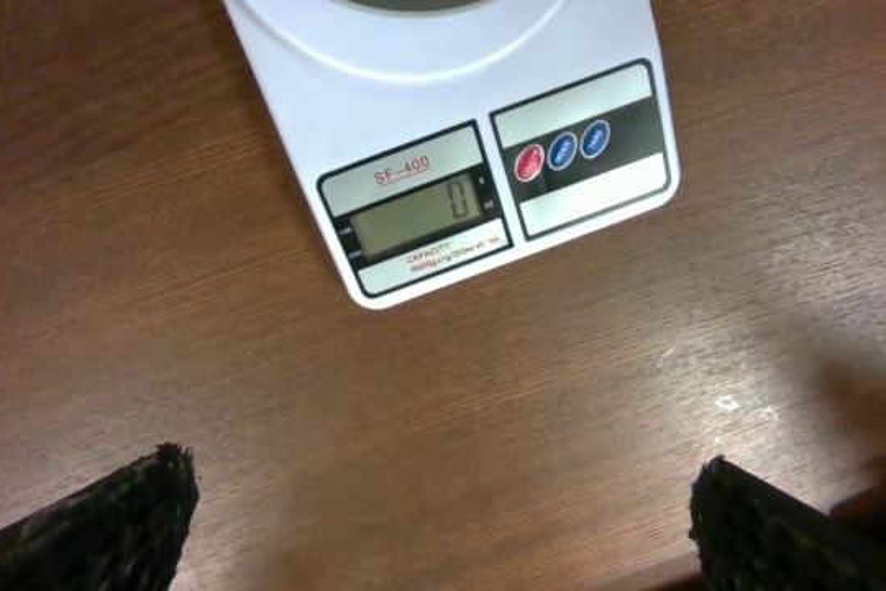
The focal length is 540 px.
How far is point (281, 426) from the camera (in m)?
0.258
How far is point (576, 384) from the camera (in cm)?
26.8
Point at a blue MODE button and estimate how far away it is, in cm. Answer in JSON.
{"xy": [596, 133], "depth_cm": 22.0}
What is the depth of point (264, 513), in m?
0.269
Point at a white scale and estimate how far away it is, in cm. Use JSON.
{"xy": [473, 114], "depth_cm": 21.0}
